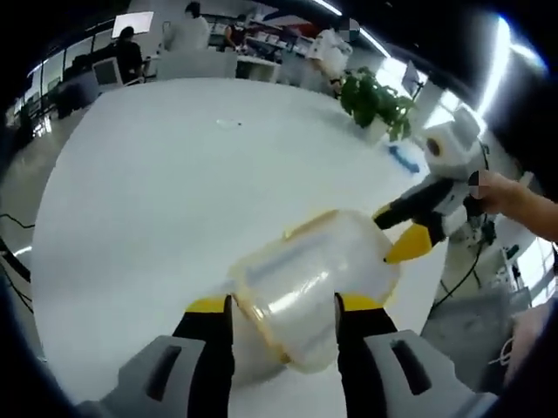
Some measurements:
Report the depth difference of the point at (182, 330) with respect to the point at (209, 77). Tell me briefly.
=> About -67.6 centimeters.
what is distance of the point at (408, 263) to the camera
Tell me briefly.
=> Around 29.6 centimeters.
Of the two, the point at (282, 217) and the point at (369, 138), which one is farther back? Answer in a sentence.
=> It's the point at (369, 138).
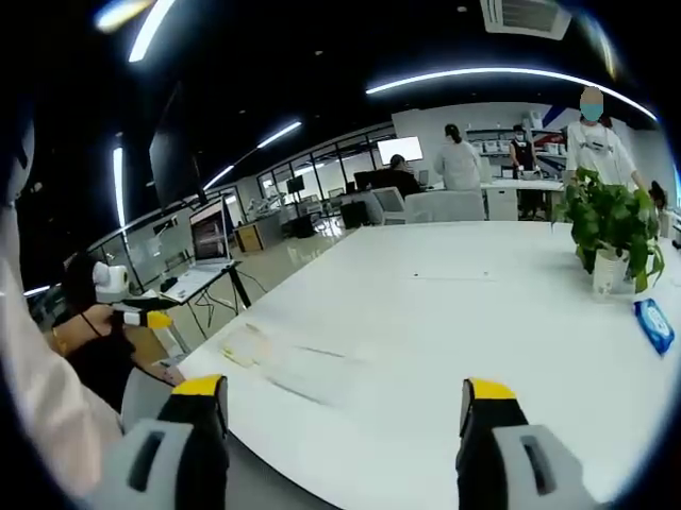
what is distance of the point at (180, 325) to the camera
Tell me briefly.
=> Around 242.5 centimeters.
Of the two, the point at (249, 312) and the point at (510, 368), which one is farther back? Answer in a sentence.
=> It's the point at (249, 312).
